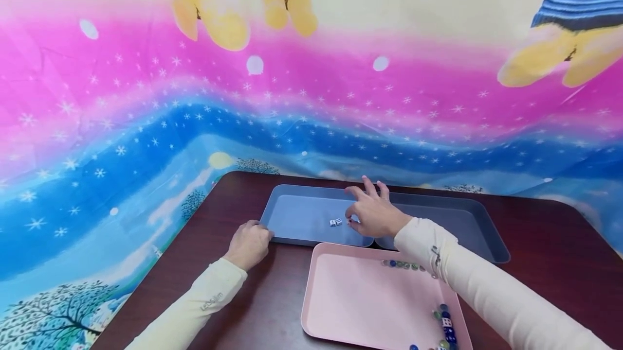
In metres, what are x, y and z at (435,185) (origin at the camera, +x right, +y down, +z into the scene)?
(0.364, 0.035, 0.656)

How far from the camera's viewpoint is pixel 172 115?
0.54 meters

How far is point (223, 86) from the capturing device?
1.632 feet

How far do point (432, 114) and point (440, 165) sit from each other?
0.549ft

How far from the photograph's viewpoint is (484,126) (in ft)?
1.48

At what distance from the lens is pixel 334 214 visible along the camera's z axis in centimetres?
61.6

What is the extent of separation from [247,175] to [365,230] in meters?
0.50

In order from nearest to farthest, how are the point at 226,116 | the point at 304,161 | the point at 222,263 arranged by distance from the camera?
the point at 222,263 < the point at 226,116 < the point at 304,161

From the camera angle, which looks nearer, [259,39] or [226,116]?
[259,39]

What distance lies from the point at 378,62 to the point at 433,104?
141 millimetres

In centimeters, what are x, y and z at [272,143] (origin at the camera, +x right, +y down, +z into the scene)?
(-9.2, -9.2, 59.7)

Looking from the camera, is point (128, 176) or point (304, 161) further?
point (304, 161)

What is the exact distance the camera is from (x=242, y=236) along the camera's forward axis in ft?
1.44

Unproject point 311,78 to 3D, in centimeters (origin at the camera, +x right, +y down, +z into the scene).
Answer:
(0.8, -22.2, 47.5)

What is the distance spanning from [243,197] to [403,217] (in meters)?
0.51

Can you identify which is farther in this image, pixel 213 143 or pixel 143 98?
pixel 213 143

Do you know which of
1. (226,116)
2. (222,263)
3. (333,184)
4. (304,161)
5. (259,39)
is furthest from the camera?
(333,184)

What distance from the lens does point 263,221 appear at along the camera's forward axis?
1.831 feet

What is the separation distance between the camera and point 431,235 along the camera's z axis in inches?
12.39

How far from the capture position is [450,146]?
503mm

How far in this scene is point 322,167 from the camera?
2.216 feet

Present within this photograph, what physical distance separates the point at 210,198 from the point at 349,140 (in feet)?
1.46

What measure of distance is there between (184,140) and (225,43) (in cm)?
28.2
